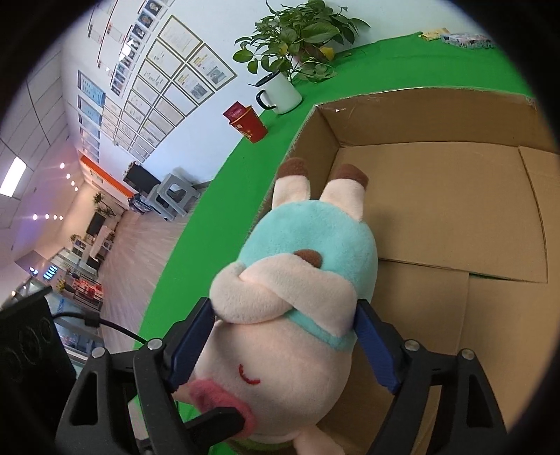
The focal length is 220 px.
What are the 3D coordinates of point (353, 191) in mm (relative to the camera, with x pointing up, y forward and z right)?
(35, 142, 50)

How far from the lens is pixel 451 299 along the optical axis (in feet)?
0.421

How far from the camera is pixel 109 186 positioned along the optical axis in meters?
4.482

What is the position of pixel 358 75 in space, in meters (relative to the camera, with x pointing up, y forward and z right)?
(0.454, 0.427, 0.209)

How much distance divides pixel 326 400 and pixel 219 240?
328mm

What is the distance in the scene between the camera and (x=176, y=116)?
153.0 centimetres

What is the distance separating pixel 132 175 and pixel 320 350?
3.771 m

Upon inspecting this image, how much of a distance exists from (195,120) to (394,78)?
1.695 metres

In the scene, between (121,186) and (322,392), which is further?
(121,186)

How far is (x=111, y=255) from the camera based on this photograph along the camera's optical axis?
504.6 centimetres

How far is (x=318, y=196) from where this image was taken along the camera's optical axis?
26.3 cm

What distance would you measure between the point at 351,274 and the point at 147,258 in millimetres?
3293

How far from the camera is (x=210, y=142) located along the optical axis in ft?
5.814

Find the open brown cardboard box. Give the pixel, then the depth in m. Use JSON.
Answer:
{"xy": [455, 210], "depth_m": 0.156}

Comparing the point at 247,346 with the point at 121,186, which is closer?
the point at 247,346

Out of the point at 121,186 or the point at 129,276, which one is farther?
the point at 121,186

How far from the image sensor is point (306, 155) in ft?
0.792

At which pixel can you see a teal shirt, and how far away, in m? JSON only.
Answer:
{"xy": [315, 230], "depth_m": 0.125}

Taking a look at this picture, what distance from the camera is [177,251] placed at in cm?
46.1
